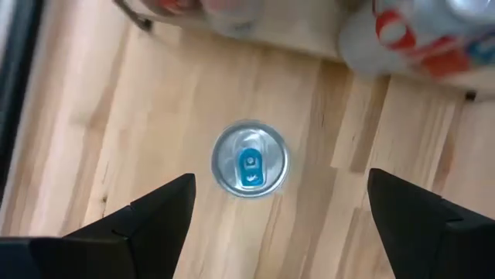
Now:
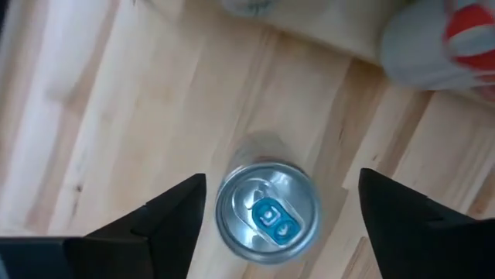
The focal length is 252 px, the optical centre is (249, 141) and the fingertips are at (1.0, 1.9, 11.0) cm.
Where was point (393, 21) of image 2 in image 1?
[344, 28]
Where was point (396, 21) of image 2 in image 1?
[347, 27]
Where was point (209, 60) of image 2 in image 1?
[208, 75]
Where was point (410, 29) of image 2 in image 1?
[357, 31]
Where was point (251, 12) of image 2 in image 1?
[238, 32]
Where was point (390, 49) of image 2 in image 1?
[346, 47]
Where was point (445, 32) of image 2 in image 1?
[376, 29]
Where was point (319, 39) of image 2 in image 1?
[294, 47]
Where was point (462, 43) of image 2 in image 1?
[389, 35]
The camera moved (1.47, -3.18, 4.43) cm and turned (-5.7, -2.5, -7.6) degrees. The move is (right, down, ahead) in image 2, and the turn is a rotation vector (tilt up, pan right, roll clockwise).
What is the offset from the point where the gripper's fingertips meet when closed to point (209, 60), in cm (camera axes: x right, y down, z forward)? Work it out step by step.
In image 1: (208, 75)
Lens distortion: small
With the camera's turn undone = (208, 75) rotated by (5.7, 2.5, 7.6) degrees = (229, 44)
Parallax in x = 229 − 209 = 20 px
Pixels from centre = 229 − 249 = -20 px
Depth = (focal length × move right − pixels from centre × move ahead) / parallax = (252 × 1.47 − (-20) × 4.43) / 20 = (370.44 − (-88.6)) / 20 = 459.04 / 20 = 23.0 cm
Right of the camera = (x − centre x) × depth / focal length = (209 − 249) × 23.0 / 252 = -3.7 cm
Down from the camera = (y − centre y) × depth / focal length = (60 − 141) × 23.0 / 252 = -7.4 cm
From the fingertips = (right, down, depth) − fingertips = (-3.7, -7.4, 23.0) − (1.0, 1.9, 11.0) = (-4.7, -9.3, 12.0) cm
If I closed now, would that point be between the fingertips? no
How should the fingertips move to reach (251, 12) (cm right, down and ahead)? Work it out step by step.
In image 1: (238, 32)
Lens distortion: small
With the camera's turn undone = (238, 32) rotated by (5.7, 2.5, 7.6) degrees = (266, 1)
Parallax in x = 266 − 251 = 15 px
Pixels from centre = 266 − 249 = 17 px
Depth = (focal length × move right − pixels from centre × move ahead) / parallax = (252 × 1.47 − 17 × 4.43) / 15 = (370.44 − 75.31) / 15 = 295.13 / 15 = 19.7 cm
Right of the camera = (x − centre x) × depth / focal length = (251 − 249) × 19.7 / 252 = 0.2 cm
Down from the camera = (y − centre y) × depth / focal length = (12 − 141) × 19.7 / 252 = -10.1 cm
From the fingertips = (right, down, depth) − fingertips = (0.2, -10.1, 19.7) − (1.0, 1.9, 11.0) = (-0.8, -12.0, 8.7) cm
If I closed now, would that point be between the fingertips? no
